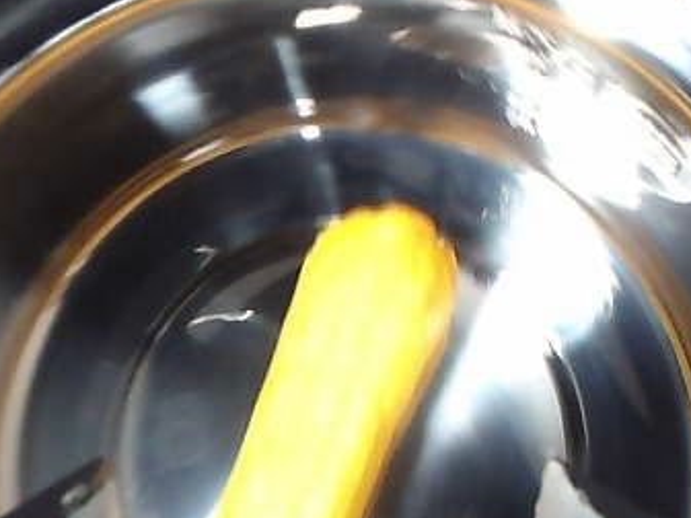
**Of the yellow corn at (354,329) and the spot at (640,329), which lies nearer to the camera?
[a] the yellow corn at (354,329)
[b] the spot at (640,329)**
[a]

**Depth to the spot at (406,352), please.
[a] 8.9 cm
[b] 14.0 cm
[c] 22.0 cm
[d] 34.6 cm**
[c]

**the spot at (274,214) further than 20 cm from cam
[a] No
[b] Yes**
[b]

